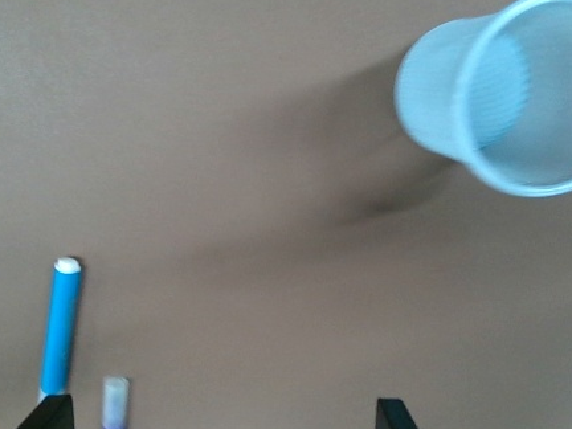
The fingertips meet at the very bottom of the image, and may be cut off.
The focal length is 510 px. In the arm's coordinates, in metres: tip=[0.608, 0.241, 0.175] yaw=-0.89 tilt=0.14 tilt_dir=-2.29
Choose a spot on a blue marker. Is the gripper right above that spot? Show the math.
Blue marker: at (68, 268)
Spot straight below the gripper: (238, 244)
Gap right in the picture ≈ -0.110 m
Gap up in the picture ≈ -0.011 m
Picture right, in the arm's axes = (cos(yaw), sin(yaw)) = (cos(-0.89), sin(-0.89)) = (0.629, -0.777)
Picture up, in the arm's axes = (-sin(yaw), cos(yaw)) = (0.777, 0.629)
Move = gap right · picture right + gap up · picture up = -0.110 · (0.629, -0.777) + (-0.011) · (0.777, 0.629) = (-0.078, 0.079) m
Goal = tip + move = (0.608, 0.241) + (-0.078, 0.079) = (0.530, 0.320) m
Distance to move = √((-0.078)² + 0.079²) = 0.111 m
Lined up (within 0.02 m)? 0.111 ≥ 0.02, so no
